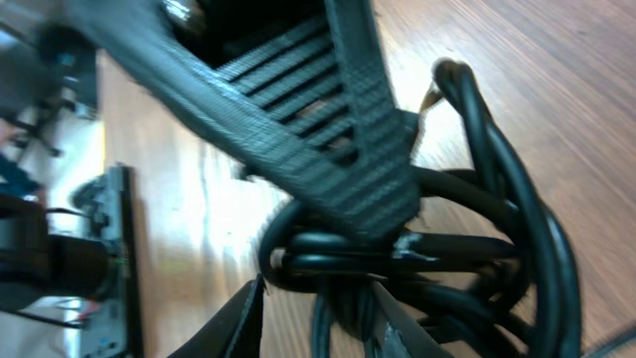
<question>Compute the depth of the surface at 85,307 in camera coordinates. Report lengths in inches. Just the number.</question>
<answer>14</answer>
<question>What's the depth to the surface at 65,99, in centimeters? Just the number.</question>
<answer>209</answer>
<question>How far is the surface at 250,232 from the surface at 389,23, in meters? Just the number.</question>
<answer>0.28</answer>
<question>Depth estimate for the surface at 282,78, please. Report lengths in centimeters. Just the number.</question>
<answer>7</answer>
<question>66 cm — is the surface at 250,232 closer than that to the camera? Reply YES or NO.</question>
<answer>YES</answer>
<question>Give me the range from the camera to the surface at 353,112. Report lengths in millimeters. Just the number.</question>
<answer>67</answer>
